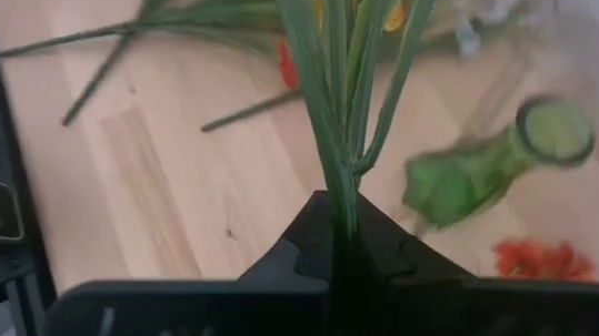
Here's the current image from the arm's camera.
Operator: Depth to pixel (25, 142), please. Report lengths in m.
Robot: Looking through the camera, pixel (25, 142) is about 0.271 meters away.
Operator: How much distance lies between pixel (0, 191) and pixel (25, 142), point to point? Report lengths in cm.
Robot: Measured point to point, pixel (0, 191) and pixel (25, 142) are 5.2 centimeters apart.
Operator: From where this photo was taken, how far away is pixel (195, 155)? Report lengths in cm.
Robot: From the viewpoint of this photo, pixel (195, 155) is 27.7 centimeters away.
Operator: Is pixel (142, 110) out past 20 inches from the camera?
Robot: no
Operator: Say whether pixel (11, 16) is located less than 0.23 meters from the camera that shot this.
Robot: no
